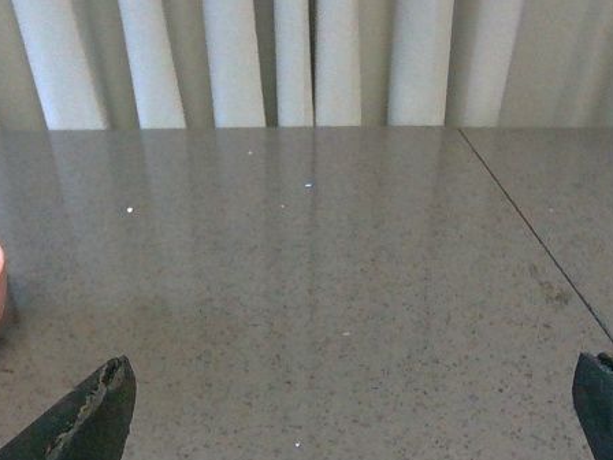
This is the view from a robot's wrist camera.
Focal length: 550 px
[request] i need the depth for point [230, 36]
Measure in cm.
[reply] approximately 65 cm
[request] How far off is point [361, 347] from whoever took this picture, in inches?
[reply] approximately 13 in
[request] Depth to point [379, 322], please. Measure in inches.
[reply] approximately 14 in
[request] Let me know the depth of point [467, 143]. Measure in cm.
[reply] approximately 67 cm
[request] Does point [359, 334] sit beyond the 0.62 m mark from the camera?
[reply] nope
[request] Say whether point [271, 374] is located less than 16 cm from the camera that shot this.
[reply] nope
